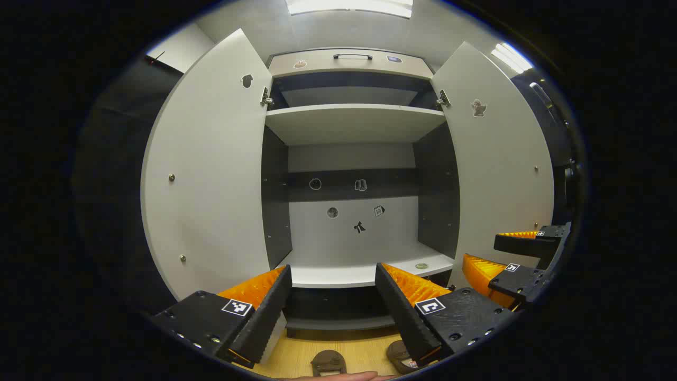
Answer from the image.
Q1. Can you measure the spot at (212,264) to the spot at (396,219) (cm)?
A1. approximately 59 centimetres

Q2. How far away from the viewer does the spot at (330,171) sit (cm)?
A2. approximately 61 centimetres

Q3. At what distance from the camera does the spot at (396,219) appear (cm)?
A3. approximately 60 centimetres

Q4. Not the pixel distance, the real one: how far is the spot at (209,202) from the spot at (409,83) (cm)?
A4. approximately 67 centimetres

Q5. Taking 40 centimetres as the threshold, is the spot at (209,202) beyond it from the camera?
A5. no

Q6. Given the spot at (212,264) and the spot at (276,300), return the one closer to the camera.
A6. the spot at (276,300)

